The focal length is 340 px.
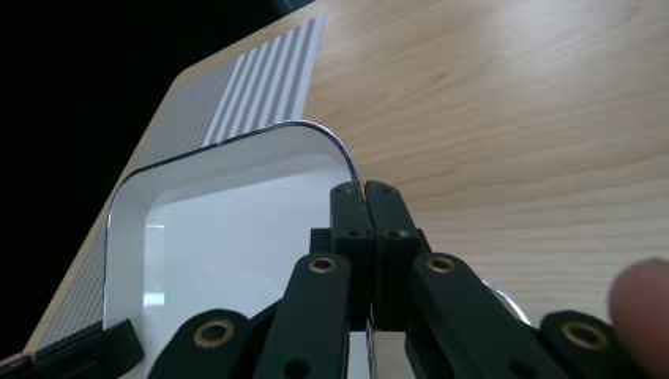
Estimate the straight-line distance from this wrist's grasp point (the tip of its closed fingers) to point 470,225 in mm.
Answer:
108

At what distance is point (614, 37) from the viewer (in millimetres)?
212

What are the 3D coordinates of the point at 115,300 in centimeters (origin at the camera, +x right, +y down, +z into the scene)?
(-11.6, 5.9, 18.1)

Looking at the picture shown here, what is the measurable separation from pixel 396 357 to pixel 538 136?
5.89 inches

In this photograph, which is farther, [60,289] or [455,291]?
[60,289]

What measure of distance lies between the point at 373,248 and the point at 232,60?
511 mm

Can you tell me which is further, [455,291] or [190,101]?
[190,101]

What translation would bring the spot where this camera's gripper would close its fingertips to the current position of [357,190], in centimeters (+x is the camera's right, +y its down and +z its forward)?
(-0.2, -0.6, -1.1)

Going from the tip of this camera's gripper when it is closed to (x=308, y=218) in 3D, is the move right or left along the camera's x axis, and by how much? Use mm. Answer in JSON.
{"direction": "left", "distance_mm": 21}

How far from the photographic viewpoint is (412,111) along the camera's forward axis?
0.27m

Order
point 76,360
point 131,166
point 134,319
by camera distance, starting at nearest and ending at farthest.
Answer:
1. point 76,360
2. point 134,319
3. point 131,166

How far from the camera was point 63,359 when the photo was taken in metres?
0.15

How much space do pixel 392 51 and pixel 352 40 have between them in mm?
66

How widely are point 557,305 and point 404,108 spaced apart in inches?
6.77

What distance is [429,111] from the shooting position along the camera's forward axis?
0.841 feet

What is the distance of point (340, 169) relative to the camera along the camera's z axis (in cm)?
15.8

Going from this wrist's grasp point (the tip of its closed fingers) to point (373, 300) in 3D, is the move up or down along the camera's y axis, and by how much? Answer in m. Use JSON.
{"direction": "down", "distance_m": 0.019}

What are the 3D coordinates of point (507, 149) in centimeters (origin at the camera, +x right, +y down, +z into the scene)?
(10.6, -2.4, 20.8)

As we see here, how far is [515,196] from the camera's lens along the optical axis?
0.623ft

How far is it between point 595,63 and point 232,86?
39.7 cm

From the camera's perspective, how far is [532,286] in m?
0.16

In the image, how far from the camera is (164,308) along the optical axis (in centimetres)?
18.3

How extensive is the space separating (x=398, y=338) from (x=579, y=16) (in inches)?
9.62

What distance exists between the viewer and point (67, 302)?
381 mm

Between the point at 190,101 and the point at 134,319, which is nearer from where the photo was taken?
the point at 134,319

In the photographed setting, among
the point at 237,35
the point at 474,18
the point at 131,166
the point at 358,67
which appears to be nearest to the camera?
the point at 474,18

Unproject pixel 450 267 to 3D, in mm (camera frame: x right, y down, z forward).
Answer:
(24, 16, 69)
